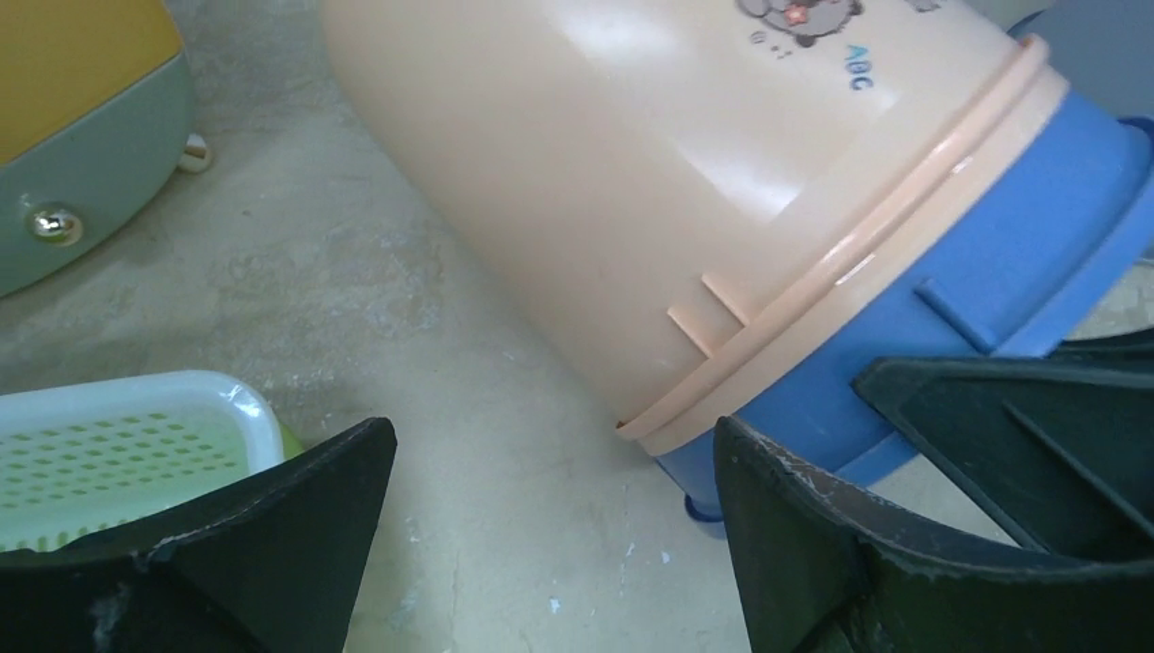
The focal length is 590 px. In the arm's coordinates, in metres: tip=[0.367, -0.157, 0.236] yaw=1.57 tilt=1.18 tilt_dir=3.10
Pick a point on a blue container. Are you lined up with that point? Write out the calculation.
Blue container: at (1003, 286)
Spot straight below the gripper: (533, 492)
Error right in the picture ≈ 0.119 m
Error up in the picture ≈ 0.038 m
Picture right, in the arm's axes = (cos(yaw), sin(yaw)) = (cos(1.57), sin(1.57)) = (0.001, 1.000)
Picture up, in the arm's axes = (-sin(yaw), cos(yaw)) = (-1.000, 0.001)
Move = error right · picture right + error up · picture up = 0.119 · (0.001, 1.000) + 0.038 · (-1.000, 0.001) = (-0.038, 0.119) m
Target = tip + move = (0.367, -0.157) + (-0.038, 0.119) = (0.329, -0.038) m
Length of the move = √((-0.038)² + 0.119²) = 0.125 m
Lined up (within 0.02 m)? 0.125 ≥ 0.02, so no
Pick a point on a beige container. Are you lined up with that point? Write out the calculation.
Beige container: at (698, 162)
Spot straight below the gripper: (533, 492)
Error right in the picture ≈ 0.038 m
Error up in the picture ≈ 0.074 m
Picture right, in the arm's axes = (cos(yaw), sin(yaw)) = (cos(1.57), sin(1.57)) = (0.001, 1.000)
Picture up, in the arm's axes = (-sin(yaw), cos(yaw)) = (-1.000, 0.001)
Move = error right · picture right + error up · picture up = 0.038 · (0.001, 1.000) + 0.074 · (-1.000, 0.001) = (-0.074, 0.038) m
Target = tip + move = (0.367, -0.157) + (-0.074, 0.038) = (0.293, -0.119) m
Length of the move = √((-0.074)² + 0.038²) = 0.083 m
Lined up (within 0.02 m)? 0.083 ≥ 0.02, so no
